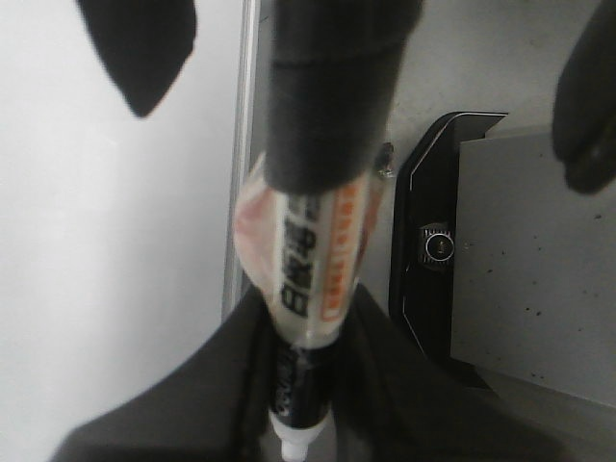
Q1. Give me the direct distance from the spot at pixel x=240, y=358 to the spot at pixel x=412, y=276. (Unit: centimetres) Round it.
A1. 87 cm

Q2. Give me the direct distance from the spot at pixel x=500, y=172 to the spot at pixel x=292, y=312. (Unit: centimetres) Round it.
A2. 68 cm

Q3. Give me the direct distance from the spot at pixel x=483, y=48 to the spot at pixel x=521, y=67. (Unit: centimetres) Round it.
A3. 9 cm

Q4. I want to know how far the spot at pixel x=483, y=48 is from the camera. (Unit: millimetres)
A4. 1060 mm

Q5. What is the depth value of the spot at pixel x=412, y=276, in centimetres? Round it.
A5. 92 cm

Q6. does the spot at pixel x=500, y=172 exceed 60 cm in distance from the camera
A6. yes

